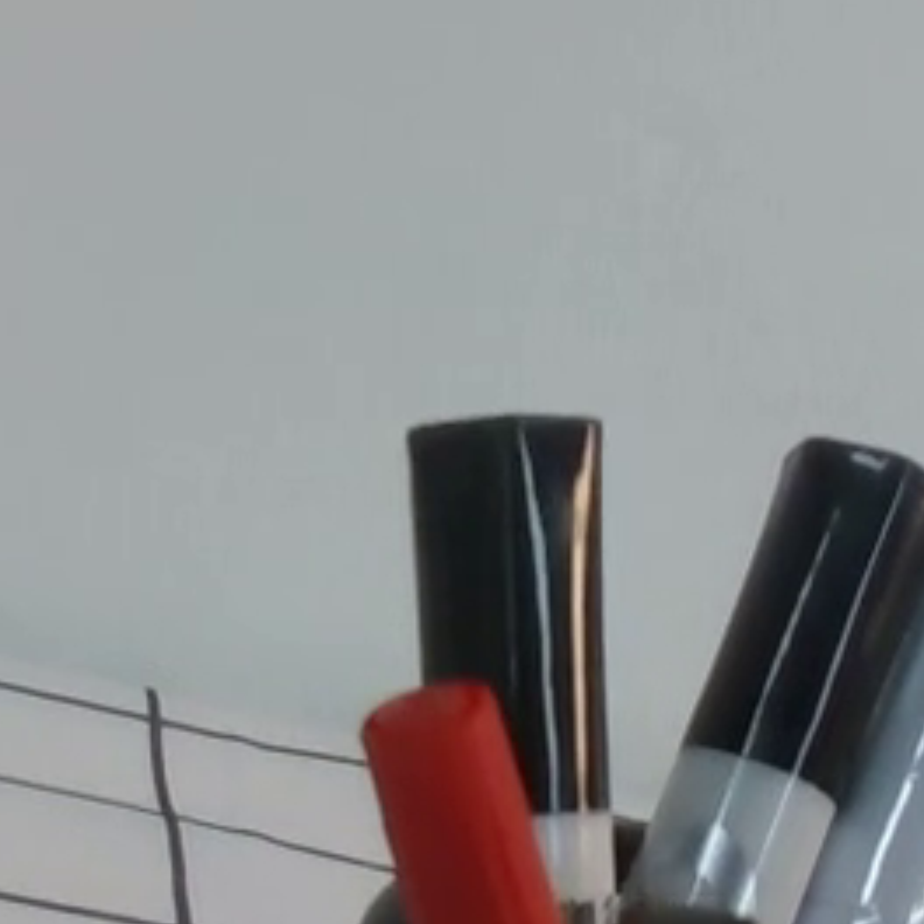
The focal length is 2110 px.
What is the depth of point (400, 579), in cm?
45.3
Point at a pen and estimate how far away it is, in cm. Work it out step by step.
Pixel: (855, 526)
Endpoints: (719, 656), (870, 713)
Size in pixels = √((870 − 719)² + (713 − 656)²) = 161 px
Physical size ≈ 1.4 cm
Depth = focal length × physical size ÷ size in pixels = 2110 × 1.4 ÷ 161 = 18.3 cm
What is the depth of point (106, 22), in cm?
40.0
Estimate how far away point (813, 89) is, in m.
0.423
